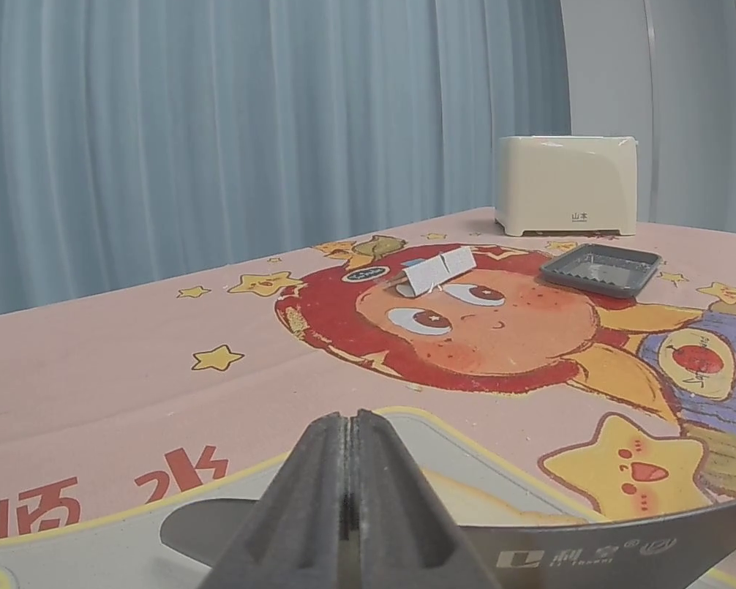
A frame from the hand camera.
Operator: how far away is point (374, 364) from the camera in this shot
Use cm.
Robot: about 26.0 cm
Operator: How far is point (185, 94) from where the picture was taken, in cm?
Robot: about 82.6 cm
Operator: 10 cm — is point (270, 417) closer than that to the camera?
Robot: no
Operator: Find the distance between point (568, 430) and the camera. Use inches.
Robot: about 7.3 in
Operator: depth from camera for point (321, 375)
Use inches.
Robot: about 9.8 in
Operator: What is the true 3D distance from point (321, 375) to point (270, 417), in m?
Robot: about 0.050 m
